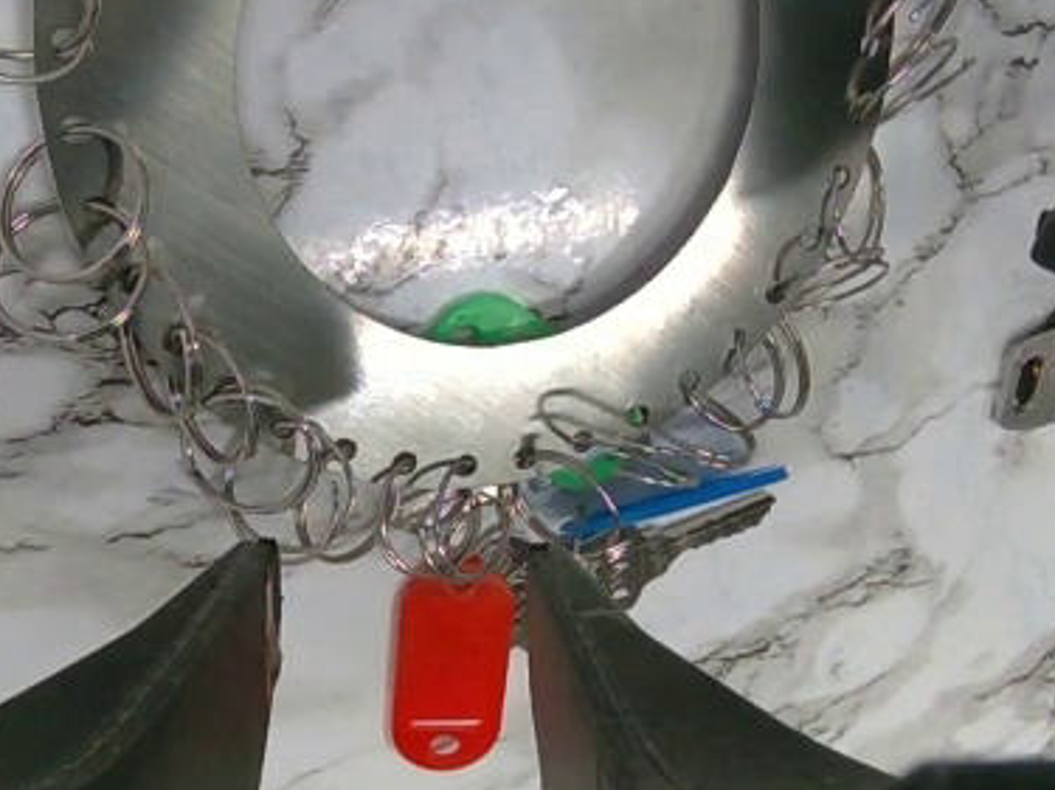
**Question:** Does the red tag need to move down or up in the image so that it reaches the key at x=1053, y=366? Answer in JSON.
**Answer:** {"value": "up"}

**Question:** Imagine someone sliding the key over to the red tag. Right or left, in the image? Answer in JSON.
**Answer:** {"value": "left"}

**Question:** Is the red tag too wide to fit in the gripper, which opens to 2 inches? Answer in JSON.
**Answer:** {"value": false}

